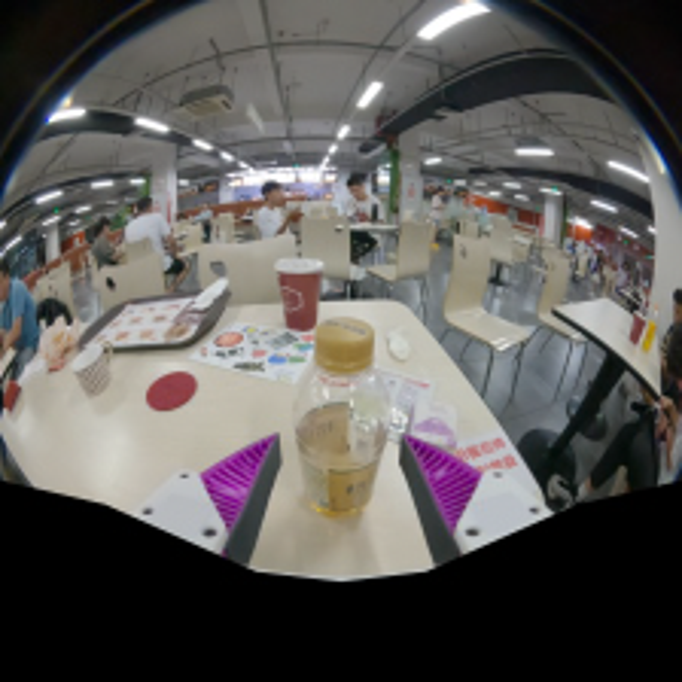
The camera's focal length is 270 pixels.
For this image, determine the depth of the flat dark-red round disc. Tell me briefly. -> Looks like 0.332 m.
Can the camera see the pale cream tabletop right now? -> yes
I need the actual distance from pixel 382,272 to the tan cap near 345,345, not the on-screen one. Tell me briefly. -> I get 1.973 m.
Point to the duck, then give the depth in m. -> I can't see the duck here.
